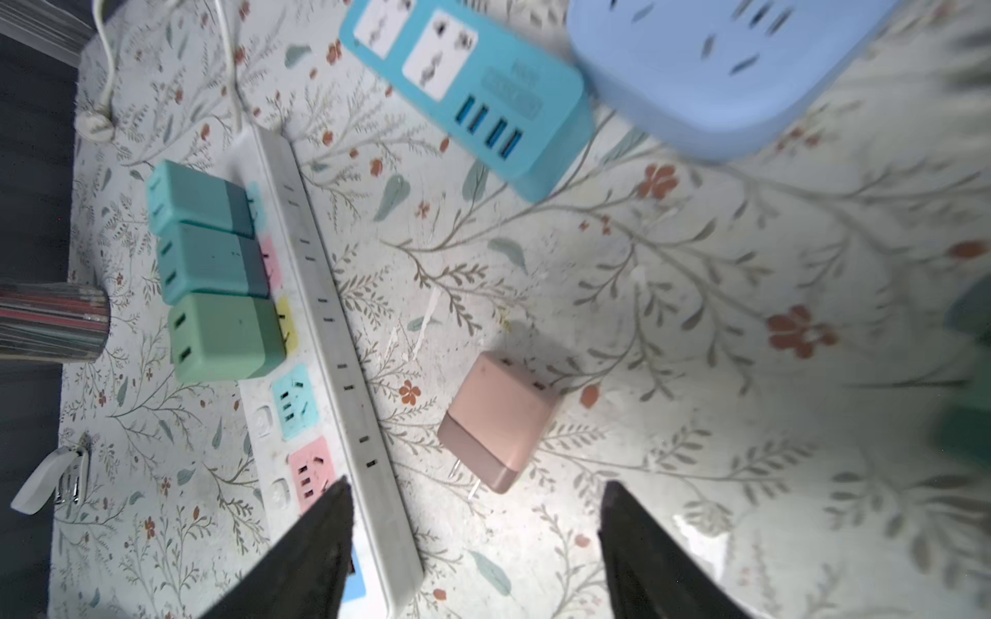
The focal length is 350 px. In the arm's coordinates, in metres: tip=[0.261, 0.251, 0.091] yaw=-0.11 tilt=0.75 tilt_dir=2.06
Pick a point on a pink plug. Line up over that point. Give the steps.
Pink plug: pixel (495, 421)
Spot straight below the gripper: (539, 445)
Offset right in the image ≈ -0.018 m
Offset up in the image ≈ 0.009 m
Image right, in the arm's axes = (cos(yaw), sin(yaw)) = (cos(-0.11), sin(-0.11)) = (0.994, -0.110)
Image up, in the arm's axes = (-sin(yaw), cos(yaw)) = (0.110, 0.994)
Move = offset right * image right + offset up * image up = -0.018 * (0.994, -0.110) + 0.009 * (0.110, 0.994) = (-0.017, 0.011) m
New position = tip + move = (0.261, 0.251) + (-0.017, 0.011) = (0.244, 0.262) m
Length of the move = sqrt((-0.017)^2 + 0.011^2) = 0.02025 m
Already lined up (within 0.02 m)? 0.02025 >= 0.02, so no
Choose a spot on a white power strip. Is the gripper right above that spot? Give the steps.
White power strip: pixel (333, 322)
Spot straight below the gripper: (539, 445)
Offset right in the image ≈ -0.133 m
Offset up in the image ≈ 0.055 m
Image right, in the arm's axes = (cos(yaw), sin(yaw)) = (cos(-0.11), sin(-0.11)) = (0.994, -0.110)
Image up, in the arm's axes = (-sin(yaw), cos(yaw)) = (0.110, 0.994)
Move = offset right * image right + offset up * image up = -0.133 * (0.994, -0.110) + 0.055 * (0.110, 0.994) = (-0.126, 0.069) m
New position = tip + move = (0.261, 0.251) + (-0.126, 0.069) = (0.135, 0.320) m
Length of the move = sqrt((-0.126)^2 + 0.069^2) = 0.144 m
Lined up (within 0.02 m)? 0.144 >= 0.02, so no
